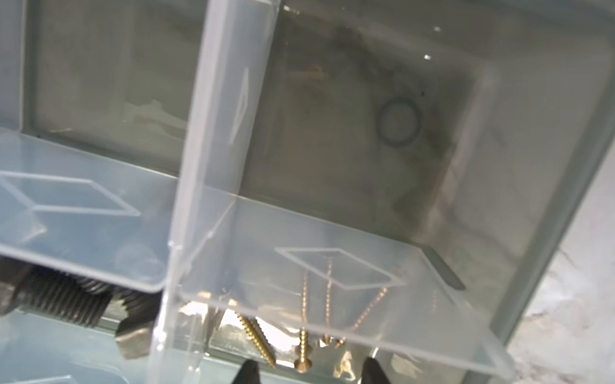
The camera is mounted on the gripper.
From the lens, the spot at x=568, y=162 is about 6.5 cm away.
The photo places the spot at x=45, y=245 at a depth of 6.1 cm.
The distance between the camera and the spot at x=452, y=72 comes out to 10.1 cm.
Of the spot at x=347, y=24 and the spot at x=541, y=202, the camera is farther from the spot at x=347, y=24.
